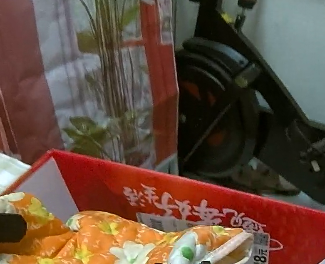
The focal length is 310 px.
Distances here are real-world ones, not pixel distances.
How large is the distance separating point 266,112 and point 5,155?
2.365 feet

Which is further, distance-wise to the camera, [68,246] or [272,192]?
[272,192]

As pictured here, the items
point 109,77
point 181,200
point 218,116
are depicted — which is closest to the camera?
point 181,200

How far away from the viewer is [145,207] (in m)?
0.287

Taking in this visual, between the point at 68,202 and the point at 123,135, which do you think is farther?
the point at 123,135

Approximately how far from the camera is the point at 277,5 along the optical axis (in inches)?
39.09

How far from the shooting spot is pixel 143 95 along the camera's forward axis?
0.869 metres

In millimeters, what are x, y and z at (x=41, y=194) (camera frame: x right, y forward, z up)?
(-125, 299, -60)

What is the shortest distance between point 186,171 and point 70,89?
62.6 cm

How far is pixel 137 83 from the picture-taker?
843mm

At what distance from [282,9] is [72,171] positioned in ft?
3.184

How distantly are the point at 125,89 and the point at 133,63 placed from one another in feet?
0.243

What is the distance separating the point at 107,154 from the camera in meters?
0.843

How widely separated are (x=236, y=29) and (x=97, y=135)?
1.623 feet

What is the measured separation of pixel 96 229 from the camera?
0.196 meters

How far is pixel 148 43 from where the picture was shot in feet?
2.712

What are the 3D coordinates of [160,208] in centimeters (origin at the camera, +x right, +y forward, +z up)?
(-0.2, 27.7, -6.9)

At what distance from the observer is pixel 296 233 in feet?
0.727

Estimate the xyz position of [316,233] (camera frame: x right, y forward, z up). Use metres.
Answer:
(0.121, 0.213, -0.075)

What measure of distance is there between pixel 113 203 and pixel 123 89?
0.548 meters

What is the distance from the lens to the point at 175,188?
260 millimetres

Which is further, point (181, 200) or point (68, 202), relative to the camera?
point (68, 202)

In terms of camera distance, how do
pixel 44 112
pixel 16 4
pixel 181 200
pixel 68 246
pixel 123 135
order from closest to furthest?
pixel 68 246 < pixel 181 200 < pixel 16 4 < pixel 44 112 < pixel 123 135
